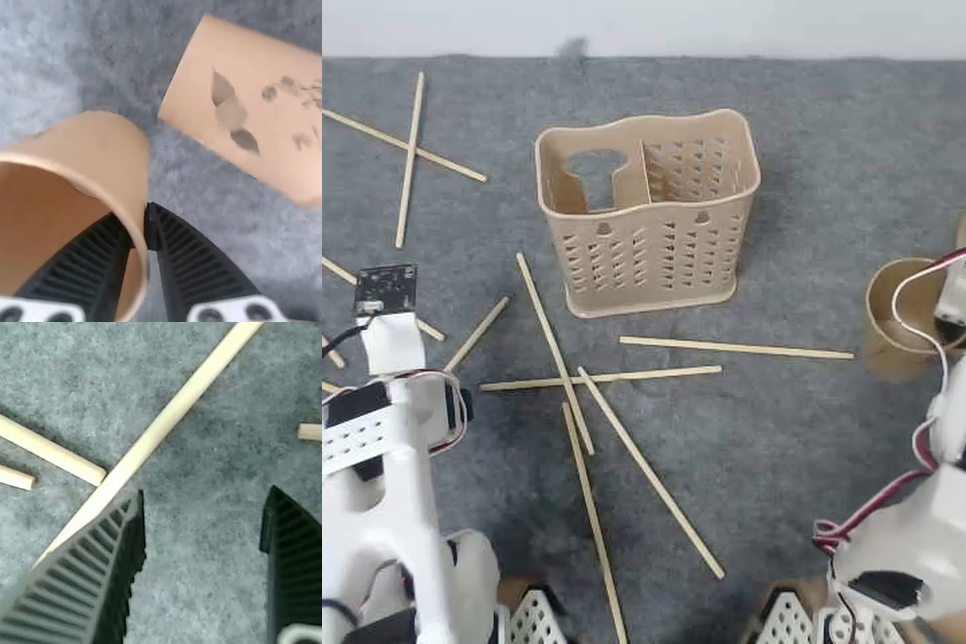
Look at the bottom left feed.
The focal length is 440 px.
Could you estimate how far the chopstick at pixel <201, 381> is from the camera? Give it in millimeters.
The depth is 128 mm.
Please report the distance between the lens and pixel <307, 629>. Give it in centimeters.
It's about 7.2 cm away.
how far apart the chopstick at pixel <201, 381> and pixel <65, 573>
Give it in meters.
Best guess: 0.067 m.
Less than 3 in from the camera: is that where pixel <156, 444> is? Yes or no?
No
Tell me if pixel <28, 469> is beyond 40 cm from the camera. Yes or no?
No
